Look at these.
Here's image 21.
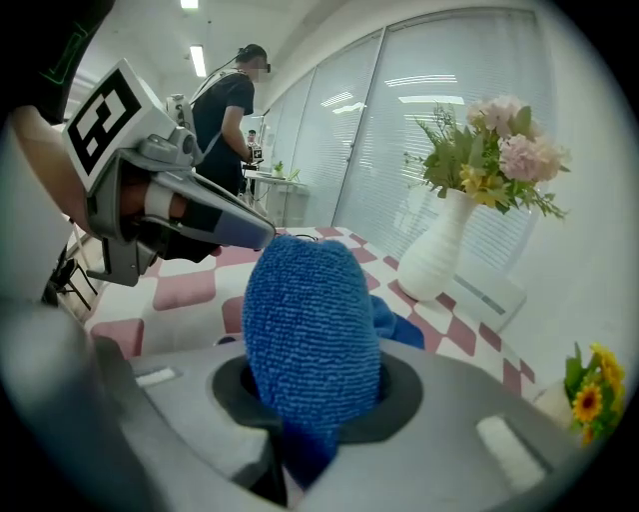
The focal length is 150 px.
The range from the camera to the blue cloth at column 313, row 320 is 5.7 cm.
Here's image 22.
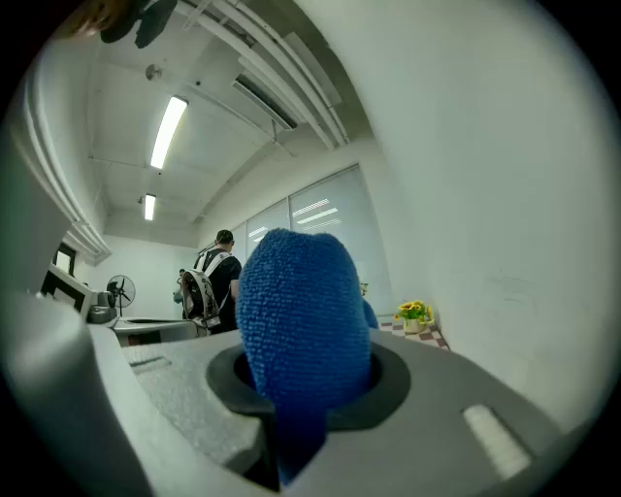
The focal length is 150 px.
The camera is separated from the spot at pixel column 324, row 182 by 180.6 cm.
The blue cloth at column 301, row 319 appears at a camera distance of 5.5 cm.
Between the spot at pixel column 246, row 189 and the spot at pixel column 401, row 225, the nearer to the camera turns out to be the spot at pixel column 401, row 225.
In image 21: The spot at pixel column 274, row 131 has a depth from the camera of 231.2 cm.
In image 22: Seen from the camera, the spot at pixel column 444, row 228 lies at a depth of 41.7 cm.
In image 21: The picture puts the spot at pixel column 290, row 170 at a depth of 183.2 cm.
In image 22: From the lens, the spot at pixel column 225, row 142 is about 193.0 cm away.
